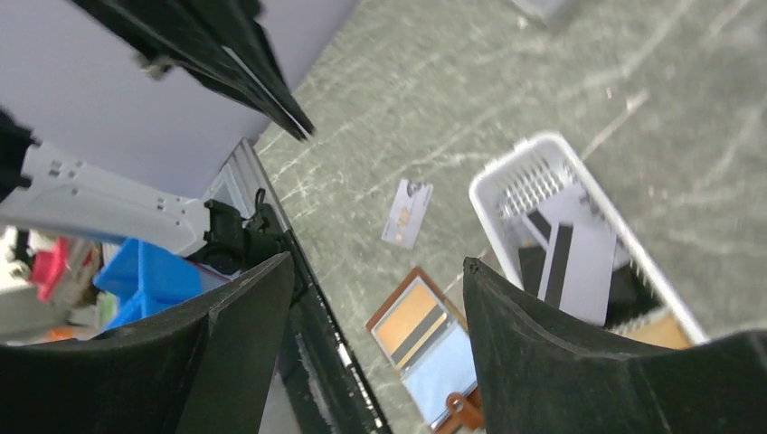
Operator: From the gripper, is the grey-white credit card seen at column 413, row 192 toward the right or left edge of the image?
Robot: right
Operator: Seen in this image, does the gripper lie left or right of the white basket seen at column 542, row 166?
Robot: left
